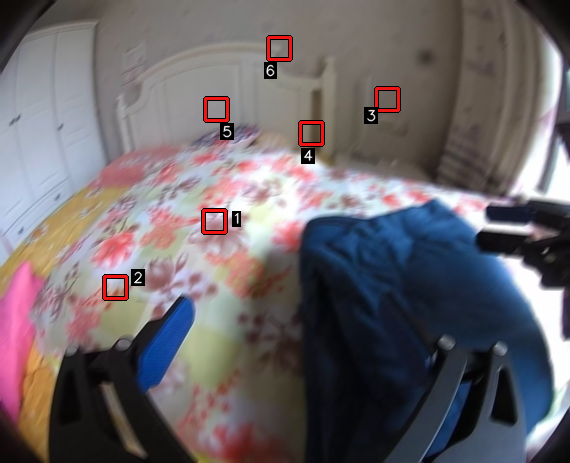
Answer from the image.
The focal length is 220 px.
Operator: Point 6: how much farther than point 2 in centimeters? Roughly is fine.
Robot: approximately 65 centimeters
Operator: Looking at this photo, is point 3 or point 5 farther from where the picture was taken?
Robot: point 5
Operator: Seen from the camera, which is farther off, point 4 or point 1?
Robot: point 4
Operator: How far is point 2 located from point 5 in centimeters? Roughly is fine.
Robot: approximately 120 centimeters
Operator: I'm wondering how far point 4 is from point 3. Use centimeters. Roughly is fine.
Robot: approximately 48 centimeters
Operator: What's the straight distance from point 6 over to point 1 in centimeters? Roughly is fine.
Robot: approximately 111 centimeters
